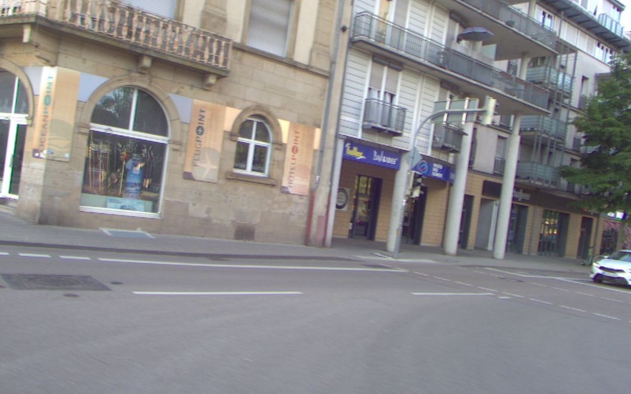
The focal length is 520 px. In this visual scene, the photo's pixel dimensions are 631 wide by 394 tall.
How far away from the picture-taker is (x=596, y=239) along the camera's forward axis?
39930mm

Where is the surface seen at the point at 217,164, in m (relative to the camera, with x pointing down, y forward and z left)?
(-0.92, 15.20, 2.90)

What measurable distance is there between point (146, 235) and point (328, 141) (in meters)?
7.16

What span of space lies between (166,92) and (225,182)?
3093 mm

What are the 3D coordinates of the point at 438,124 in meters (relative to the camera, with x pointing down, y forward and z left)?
(-2.88, 21.92, -5.03)

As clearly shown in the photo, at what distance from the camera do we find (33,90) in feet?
41.5

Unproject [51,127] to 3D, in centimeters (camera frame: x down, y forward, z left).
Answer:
(-164, 1226, 649)

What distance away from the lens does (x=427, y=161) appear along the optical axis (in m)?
22.1

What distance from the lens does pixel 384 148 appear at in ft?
66.7

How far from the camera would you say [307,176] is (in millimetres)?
17305

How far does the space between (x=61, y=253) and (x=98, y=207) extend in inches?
148

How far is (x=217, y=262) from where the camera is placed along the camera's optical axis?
11900 millimetres

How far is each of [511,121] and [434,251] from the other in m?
12.5

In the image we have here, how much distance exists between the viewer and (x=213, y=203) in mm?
15239

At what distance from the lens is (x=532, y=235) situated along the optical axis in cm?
3434

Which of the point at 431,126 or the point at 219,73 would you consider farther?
the point at 431,126

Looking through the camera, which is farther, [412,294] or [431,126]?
[431,126]

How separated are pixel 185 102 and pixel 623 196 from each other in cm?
2758

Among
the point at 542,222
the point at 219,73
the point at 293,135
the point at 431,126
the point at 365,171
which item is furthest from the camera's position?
the point at 542,222

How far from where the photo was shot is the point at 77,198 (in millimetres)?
12775

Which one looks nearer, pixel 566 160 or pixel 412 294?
pixel 412 294

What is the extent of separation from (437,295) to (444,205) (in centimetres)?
1815

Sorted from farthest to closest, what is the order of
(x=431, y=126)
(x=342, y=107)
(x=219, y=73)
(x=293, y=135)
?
1. (x=431, y=126)
2. (x=342, y=107)
3. (x=293, y=135)
4. (x=219, y=73)
